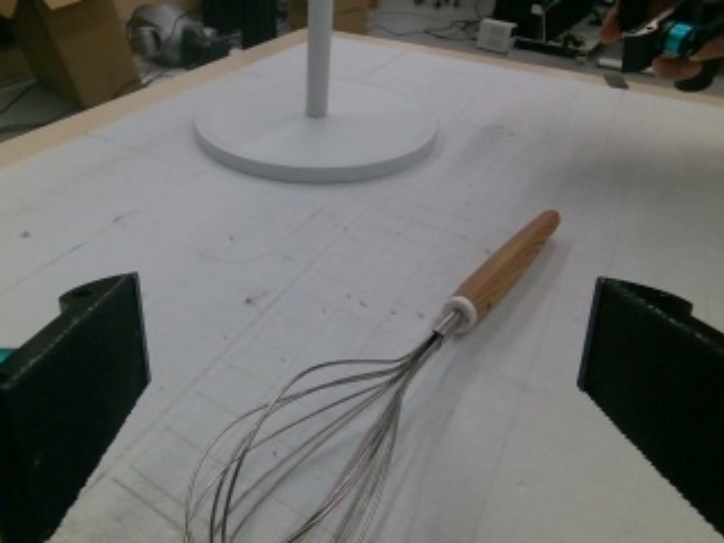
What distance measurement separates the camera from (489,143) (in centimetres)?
43.0

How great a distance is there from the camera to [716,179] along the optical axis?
16.07 inches

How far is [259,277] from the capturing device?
0.266 m

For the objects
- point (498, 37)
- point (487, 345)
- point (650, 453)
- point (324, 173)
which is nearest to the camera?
point (650, 453)

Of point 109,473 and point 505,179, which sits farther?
point 505,179

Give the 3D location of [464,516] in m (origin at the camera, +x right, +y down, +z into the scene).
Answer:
(0.036, 0.086, 0.175)

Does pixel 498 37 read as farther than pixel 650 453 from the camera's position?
Yes

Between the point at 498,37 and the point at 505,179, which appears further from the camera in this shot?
the point at 498,37

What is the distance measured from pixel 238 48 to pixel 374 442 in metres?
2.399

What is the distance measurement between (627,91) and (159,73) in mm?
2077

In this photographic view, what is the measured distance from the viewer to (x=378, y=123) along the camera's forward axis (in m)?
0.420

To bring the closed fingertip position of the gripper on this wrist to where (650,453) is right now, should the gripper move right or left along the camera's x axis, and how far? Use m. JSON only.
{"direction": "right", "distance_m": 0.048}

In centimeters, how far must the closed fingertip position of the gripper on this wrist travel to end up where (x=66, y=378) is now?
6.3

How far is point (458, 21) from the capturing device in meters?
3.440

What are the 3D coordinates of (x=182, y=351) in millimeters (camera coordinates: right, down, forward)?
(-83, 37, 220)

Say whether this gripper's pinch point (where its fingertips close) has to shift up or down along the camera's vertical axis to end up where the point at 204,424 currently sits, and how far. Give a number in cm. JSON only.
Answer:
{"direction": "down", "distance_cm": 5.5}

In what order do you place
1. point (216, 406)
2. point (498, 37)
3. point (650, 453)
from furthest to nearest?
1. point (498, 37)
2. point (216, 406)
3. point (650, 453)

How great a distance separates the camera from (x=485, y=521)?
175 millimetres

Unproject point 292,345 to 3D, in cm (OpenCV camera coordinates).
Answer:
(-3.3, 3.5, 23.0)

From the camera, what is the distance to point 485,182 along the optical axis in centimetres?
37.6

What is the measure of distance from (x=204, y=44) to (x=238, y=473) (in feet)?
7.615

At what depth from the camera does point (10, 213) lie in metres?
0.293

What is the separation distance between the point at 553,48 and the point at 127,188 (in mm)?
3214

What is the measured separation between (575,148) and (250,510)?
39.6 cm

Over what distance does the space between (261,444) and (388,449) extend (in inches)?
1.94

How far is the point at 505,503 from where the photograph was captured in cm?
18.1

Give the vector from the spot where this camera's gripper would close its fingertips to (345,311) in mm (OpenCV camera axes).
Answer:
(-8, 14, 139)
